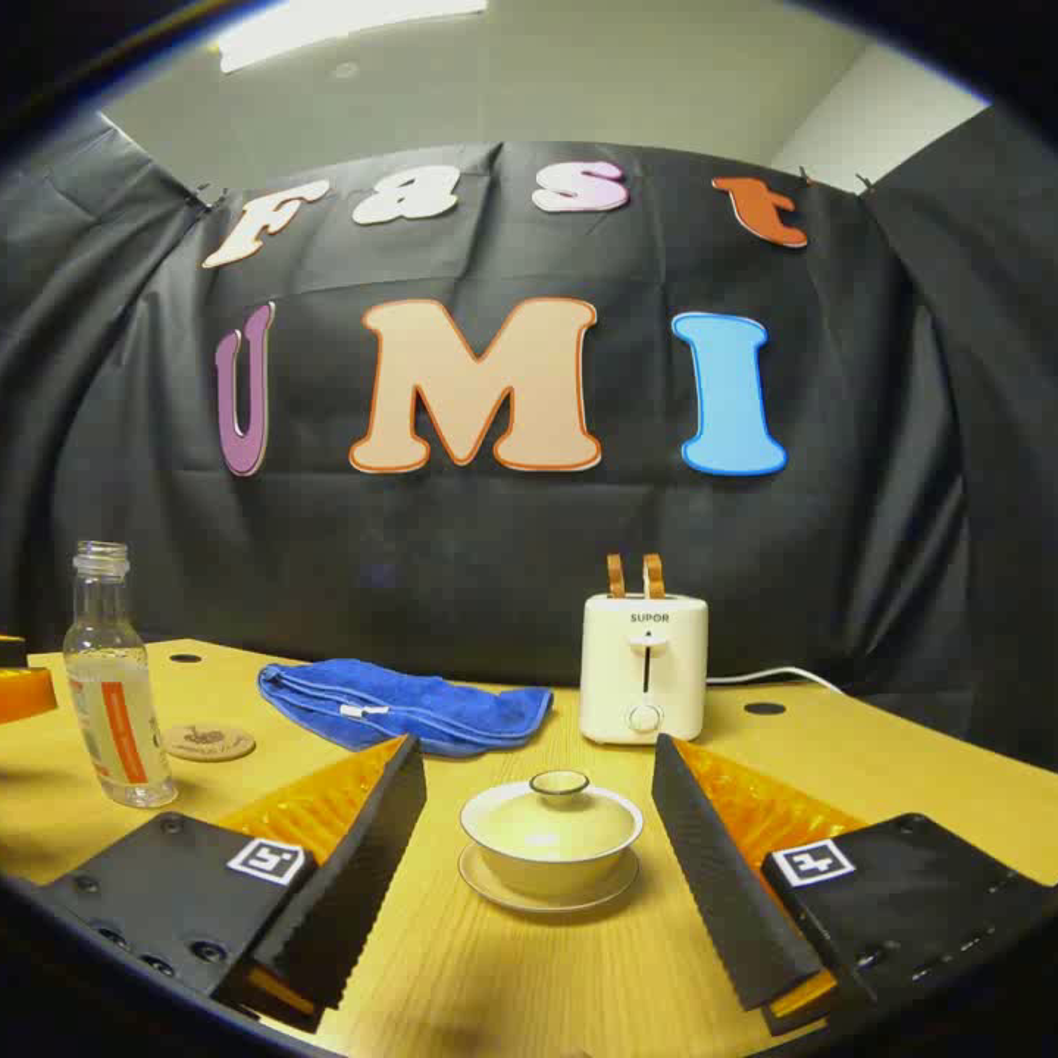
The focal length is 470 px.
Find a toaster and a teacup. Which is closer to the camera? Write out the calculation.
Toaster: pixel (642, 669), depth ≈ 45.4 cm
Teacup: pixel (551, 841), depth ≈ 17.7 cm
Compare the depths: 17.7 < 45.4
Closer: teacup
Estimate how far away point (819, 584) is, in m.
0.66
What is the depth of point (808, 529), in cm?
66.2
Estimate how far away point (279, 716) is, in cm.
43.1
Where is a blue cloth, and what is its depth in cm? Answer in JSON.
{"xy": [401, 706], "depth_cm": 47.0}
